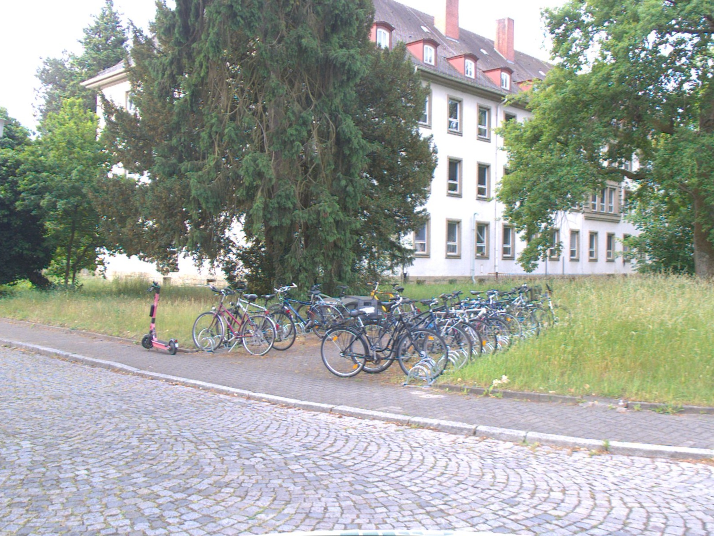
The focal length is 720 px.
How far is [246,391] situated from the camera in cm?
951

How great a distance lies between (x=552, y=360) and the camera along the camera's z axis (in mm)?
9505

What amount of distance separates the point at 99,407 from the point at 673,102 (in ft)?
90.4

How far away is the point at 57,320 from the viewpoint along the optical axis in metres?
18.1

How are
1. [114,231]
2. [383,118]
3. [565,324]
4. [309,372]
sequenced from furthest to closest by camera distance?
[383,118] > [114,231] > [309,372] > [565,324]

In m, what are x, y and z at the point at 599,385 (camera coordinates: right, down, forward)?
(2.94, 1.35, 8.74)

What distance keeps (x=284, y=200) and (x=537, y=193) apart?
1370cm

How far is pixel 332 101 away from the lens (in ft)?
61.2

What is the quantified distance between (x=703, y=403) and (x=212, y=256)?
44.3 feet

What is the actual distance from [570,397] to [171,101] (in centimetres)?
1712

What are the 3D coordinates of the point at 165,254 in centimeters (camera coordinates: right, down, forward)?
(-596, -41, 2247)

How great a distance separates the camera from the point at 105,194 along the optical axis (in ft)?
67.5

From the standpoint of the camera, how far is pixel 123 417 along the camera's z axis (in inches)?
303

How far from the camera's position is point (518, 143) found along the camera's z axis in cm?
3063

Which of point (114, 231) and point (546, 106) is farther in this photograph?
point (546, 106)

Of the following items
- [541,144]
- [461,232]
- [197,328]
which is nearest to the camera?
[197,328]

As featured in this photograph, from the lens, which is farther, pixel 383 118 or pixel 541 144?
pixel 541 144

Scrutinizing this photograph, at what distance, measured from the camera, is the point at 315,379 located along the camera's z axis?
10.3 meters

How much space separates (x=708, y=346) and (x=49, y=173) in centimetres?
2186

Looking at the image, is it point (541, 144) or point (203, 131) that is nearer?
point (203, 131)

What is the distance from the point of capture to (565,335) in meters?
9.49

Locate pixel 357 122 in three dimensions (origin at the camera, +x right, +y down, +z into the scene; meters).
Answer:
(0.01, -4.30, 22.28)

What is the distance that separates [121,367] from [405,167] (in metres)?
13.2
